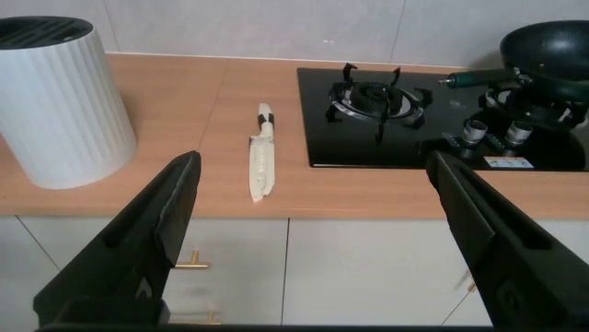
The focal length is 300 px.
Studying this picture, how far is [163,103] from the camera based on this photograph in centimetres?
57.8

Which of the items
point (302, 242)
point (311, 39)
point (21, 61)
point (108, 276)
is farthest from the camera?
point (311, 39)

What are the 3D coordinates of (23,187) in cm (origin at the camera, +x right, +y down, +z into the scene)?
(-37.4, 3.2, 41.1)

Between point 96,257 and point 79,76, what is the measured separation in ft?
1.371

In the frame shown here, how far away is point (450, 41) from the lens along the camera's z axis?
33.41 inches

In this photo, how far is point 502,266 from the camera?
0.082 metres

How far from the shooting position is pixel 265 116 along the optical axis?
21.39 inches

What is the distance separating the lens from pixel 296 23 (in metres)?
0.798

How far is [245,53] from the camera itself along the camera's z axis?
845 mm

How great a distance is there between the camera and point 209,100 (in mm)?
595

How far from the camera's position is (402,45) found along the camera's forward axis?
0.851m

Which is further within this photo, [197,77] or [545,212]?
[197,77]

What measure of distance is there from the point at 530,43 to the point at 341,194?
0.644 metres

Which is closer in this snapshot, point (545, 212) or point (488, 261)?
point (488, 261)

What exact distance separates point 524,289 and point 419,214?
373 mm

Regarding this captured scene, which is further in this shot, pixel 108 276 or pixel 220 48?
pixel 220 48

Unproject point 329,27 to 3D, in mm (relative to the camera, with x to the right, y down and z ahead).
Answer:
(94, -371, 810)

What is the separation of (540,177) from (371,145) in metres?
0.286

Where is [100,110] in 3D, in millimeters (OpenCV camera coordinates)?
(-278, -78, 429)

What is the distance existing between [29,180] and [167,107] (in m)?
0.240

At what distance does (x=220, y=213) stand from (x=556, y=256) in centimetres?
38.7

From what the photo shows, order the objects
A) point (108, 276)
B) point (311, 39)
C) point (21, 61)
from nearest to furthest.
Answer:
1. point (108, 276)
2. point (21, 61)
3. point (311, 39)

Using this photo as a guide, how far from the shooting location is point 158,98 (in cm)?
59.1
